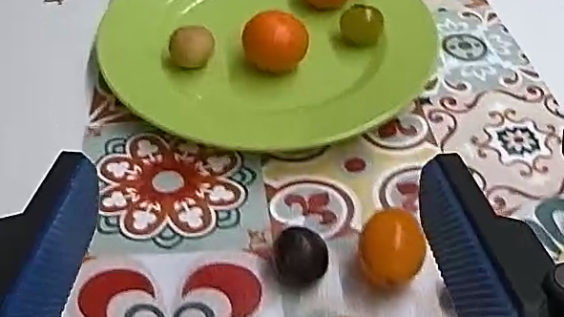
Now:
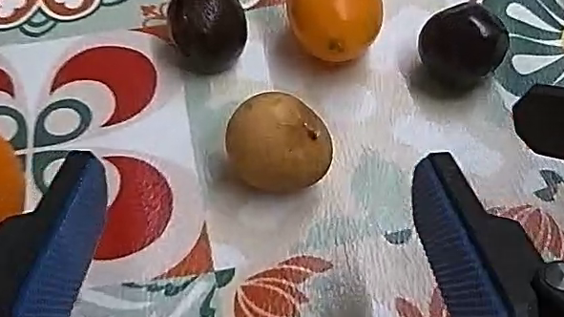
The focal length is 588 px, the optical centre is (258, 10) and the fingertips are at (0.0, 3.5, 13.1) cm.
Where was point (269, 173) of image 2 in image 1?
out of view
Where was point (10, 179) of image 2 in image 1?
out of view
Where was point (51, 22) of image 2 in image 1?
[178, 237]
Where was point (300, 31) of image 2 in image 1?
[365, 264]
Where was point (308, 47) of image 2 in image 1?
[371, 277]
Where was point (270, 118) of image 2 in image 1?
out of view
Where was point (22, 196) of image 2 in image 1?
out of view
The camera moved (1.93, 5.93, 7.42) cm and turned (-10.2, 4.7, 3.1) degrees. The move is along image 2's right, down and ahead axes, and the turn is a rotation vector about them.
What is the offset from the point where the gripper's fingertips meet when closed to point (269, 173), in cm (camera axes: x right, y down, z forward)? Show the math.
Match in image 1: out of view, so can't triangulate
Depth by eye ≈ 14.4 cm
Right of the camera = (x - centre x) × depth / focal length = (269 - 258) × 14.4 / 588 = 0.3 cm
Down from the camera = (y - centre y) × depth / focal length = (173 - 10) × 14.4 / 588 = 4.0 cm
From the fingertips = (right, down, depth) - fingertips = (0.3, 4.0, 14.4) - (0.0, 3.5, 13.1) = (0.3, 0.5, 1.3) cm
Is that point where the fingertips would close? maybe
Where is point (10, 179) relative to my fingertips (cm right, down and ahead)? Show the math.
Match in image 1: out of view, so can't triangulate
Depth by eye ≈ 13.9 cm
Right of the camera ≈ -6.5 cm
Down from the camera ≈ 4.4 cm
From the fingertips = (right, down, depth) - fingertips = (-6.5, 4.4, 13.9) - (0.0, 3.5, 13.1) = (-6.5, 0.9, 0.8) cm
Is that point where the fingertips would close? no
